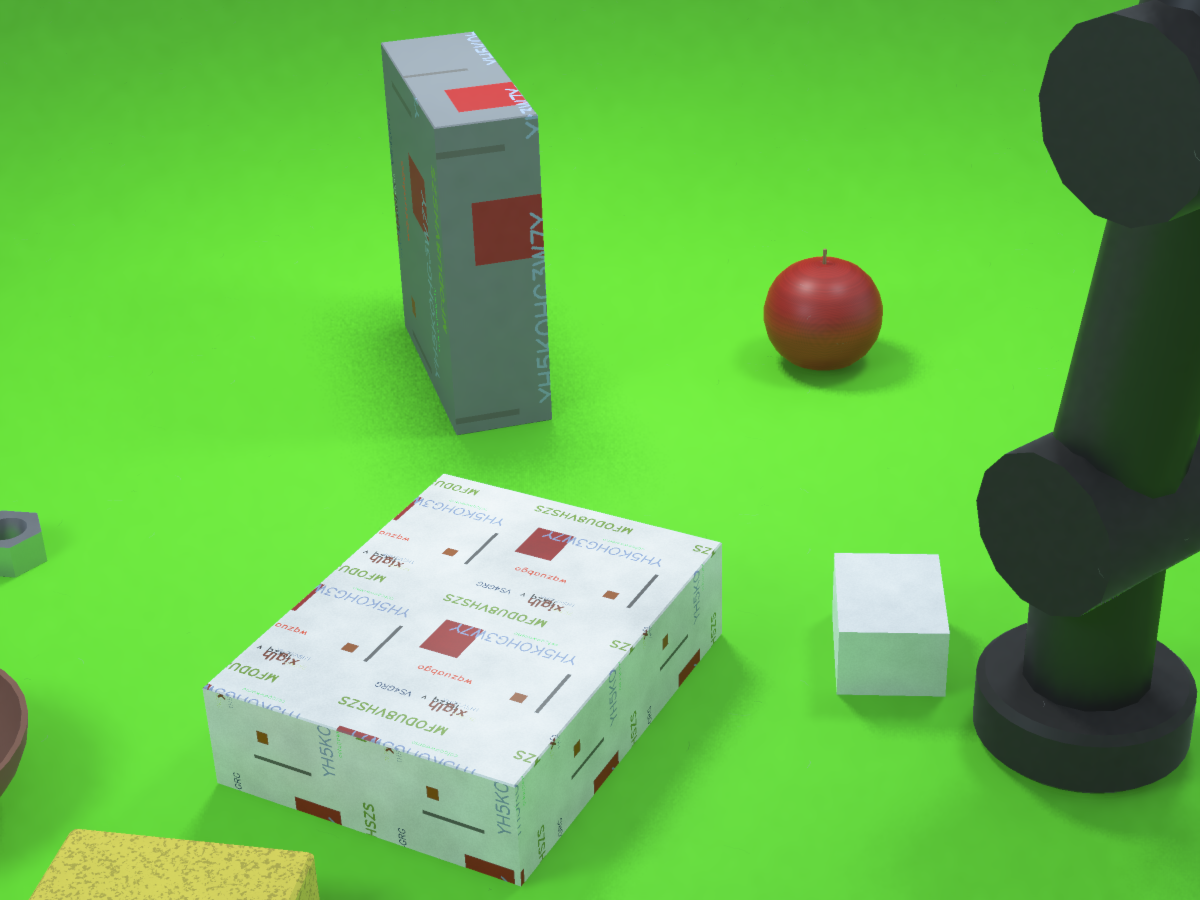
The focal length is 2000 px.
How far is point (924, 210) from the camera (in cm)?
157.0
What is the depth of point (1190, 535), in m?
0.914
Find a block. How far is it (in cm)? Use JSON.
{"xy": [889, 625], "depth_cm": 101.5}
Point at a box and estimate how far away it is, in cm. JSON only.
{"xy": [469, 229], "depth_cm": 121.2}
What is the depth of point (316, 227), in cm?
157.6
